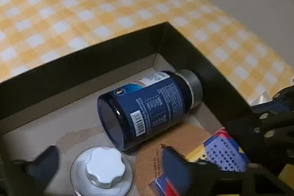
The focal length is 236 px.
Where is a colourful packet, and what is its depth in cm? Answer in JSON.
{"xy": [225, 153], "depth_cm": 20.4}
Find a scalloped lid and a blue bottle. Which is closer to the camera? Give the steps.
Scalloped lid: at (101, 170), depth ≈ 17.3 cm
Blue bottle: at (149, 108), depth ≈ 19.8 cm
Compare the depths: 17.3 < 19.8
Answer: scalloped lid
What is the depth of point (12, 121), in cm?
21.6
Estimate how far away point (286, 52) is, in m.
0.354
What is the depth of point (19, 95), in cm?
19.9
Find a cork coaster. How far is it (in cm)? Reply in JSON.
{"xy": [177, 140], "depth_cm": 23.2}
